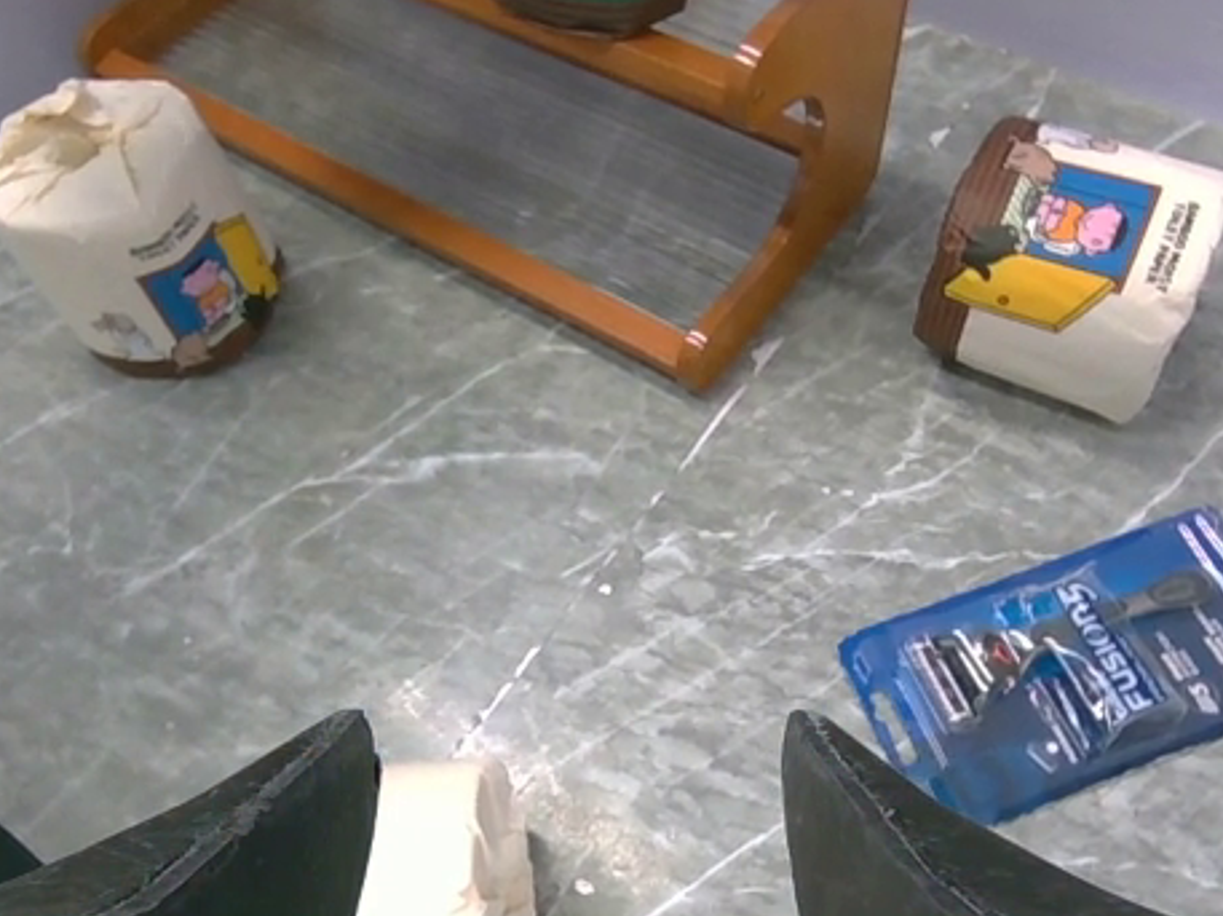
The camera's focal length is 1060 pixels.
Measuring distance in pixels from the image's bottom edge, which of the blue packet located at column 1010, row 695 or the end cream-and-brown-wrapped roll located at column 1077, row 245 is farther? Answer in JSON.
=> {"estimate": "the end cream-and-brown-wrapped roll"}
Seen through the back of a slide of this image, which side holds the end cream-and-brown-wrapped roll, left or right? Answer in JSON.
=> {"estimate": "left"}
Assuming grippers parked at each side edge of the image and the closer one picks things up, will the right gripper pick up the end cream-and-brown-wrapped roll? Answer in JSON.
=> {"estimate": "yes"}
